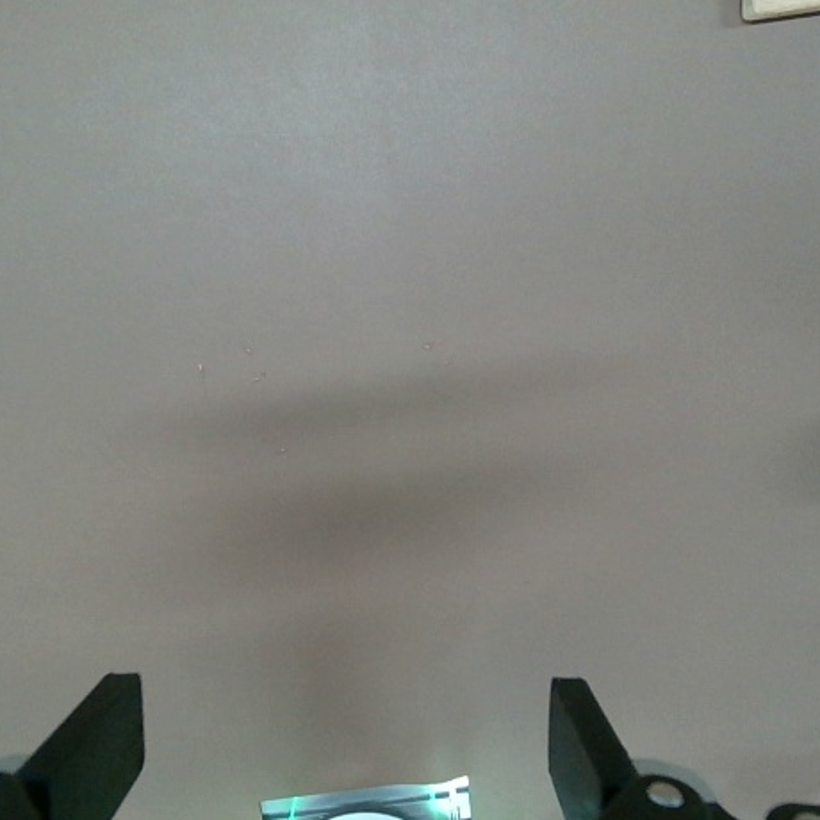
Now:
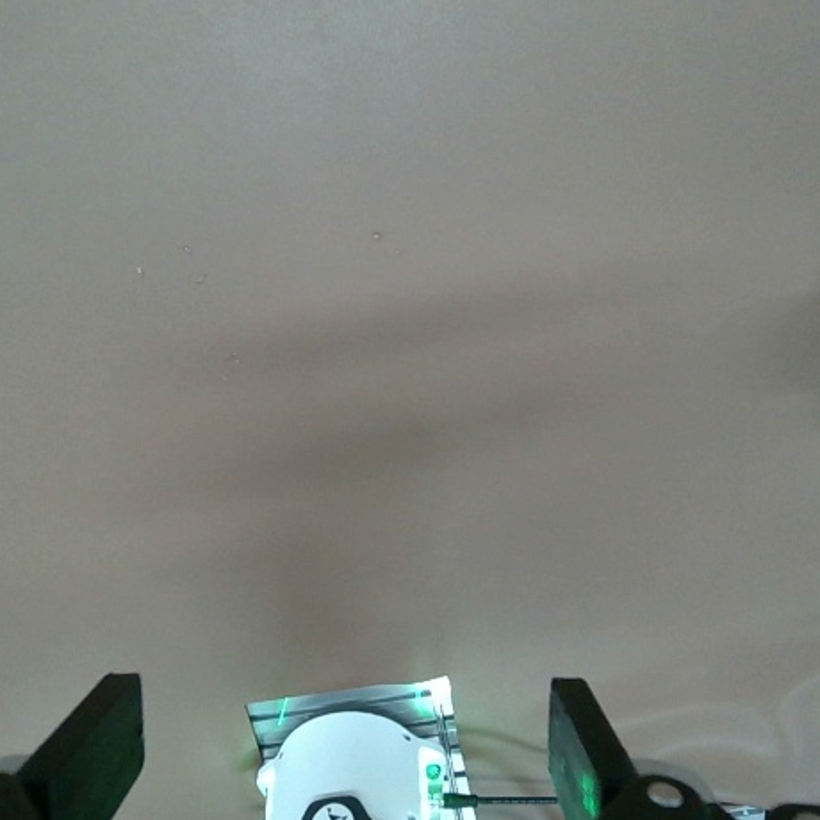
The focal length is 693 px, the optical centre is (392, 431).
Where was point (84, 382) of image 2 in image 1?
[133, 468]
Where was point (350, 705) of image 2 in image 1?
[365, 805]
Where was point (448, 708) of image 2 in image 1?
[466, 811]
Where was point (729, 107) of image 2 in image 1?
[753, 247]
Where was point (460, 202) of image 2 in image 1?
[506, 318]
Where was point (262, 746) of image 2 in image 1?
out of view
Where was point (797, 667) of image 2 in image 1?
[815, 780]
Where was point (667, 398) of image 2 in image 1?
[691, 507]
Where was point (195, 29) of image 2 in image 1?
[274, 155]
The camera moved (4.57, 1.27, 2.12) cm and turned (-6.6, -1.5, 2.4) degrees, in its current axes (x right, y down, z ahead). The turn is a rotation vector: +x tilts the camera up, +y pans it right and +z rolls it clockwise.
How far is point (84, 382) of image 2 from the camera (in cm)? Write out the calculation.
Match in image 1: (133, 468)
Lens distortion: small
Without the rotation = (133, 468) rotated by (6.6, 1.5, -2.4) degrees = (154, 398)
Parallax in x = 154 - 84 = 70 px
Pixels from centre = 154 - 392 = -238 px
Depth = (focal length * move right - pixels from centre * move ahead) / parallax = (693 * 4.57 - (-238) * 2.12) / 70 = (3167.01 - (-504.56)) / 70 = 3671.57 / 70 = 52.5 cm
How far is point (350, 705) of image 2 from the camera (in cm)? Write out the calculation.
Match in image 1: (365, 805)
Lens distortion: small
Without the rotation = (365, 805) rotated by (6.6, 1.5, -2.4) degrees = (397, 708)
Parallax in x = 397 - 350 = 47 px
Pixels from centre = 397 - 392 = 5 px
Depth = (focal length * move right - pixels from centre * move ahead) / parallax = (693 * 4.57 - 5 * 2.12) / 47 = (3167.01 - 10.6) / 47 = 3156.41 / 47 = 67.2 cm
